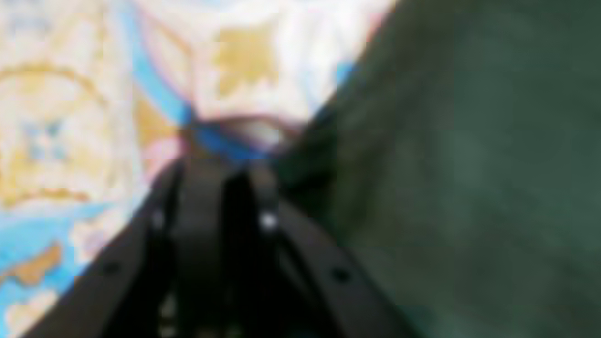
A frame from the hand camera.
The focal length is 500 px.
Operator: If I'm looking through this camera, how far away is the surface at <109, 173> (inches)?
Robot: It's roughly 4.3 inches from the lens.
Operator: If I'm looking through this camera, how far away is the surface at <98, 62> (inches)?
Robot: It's roughly 4.1 inches from the lens.
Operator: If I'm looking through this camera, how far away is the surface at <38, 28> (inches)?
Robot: It's roughly 4.0 inches from the lens.
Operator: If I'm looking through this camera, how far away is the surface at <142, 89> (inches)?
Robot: It's roughly 4.2 inches from the lens.
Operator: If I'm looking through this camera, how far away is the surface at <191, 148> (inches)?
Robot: It's roughly 4.4 inches from the lens.
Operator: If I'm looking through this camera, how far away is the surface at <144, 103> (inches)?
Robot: It's roughly 4.3 inches from the lens.
